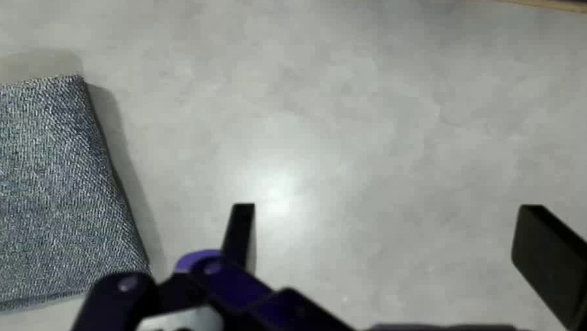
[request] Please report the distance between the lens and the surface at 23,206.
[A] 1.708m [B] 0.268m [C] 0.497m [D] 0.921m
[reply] [C]
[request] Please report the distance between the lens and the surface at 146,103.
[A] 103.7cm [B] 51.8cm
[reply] [B]
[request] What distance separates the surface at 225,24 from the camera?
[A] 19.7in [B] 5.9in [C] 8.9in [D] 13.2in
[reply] [A]
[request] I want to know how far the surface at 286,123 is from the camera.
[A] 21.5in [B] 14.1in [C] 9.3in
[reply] [A]
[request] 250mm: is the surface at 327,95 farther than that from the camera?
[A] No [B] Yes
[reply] [B]
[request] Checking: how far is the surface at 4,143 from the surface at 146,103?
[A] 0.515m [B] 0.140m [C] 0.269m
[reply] [B]
